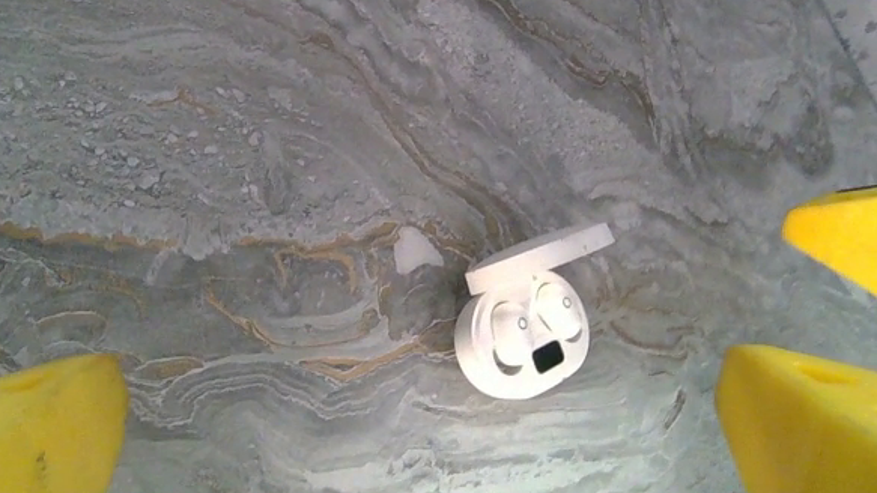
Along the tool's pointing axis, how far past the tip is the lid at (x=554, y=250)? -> Roughly 9.0 cm ahead of the tips.
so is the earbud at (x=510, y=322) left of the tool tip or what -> No.
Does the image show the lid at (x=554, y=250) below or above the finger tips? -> The lid at (x=554, y=250) appears above the finger tips in the image.
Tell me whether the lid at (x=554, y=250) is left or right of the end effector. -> Looks like right.
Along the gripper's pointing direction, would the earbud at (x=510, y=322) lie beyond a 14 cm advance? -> No.
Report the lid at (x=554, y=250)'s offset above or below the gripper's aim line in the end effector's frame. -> For the arm to point straight at the lid at (x=554, y=250), its up/down shift in the gripper frame is 3.5 cm down.
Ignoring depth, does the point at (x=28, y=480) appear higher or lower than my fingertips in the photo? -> In the photo, the point at (x=28, y=480) appears lower than the fingertips.
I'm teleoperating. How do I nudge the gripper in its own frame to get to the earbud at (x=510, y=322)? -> The gripper should go 3.3 cm to the right, 6.7 cm down and 9.3 cm forward.
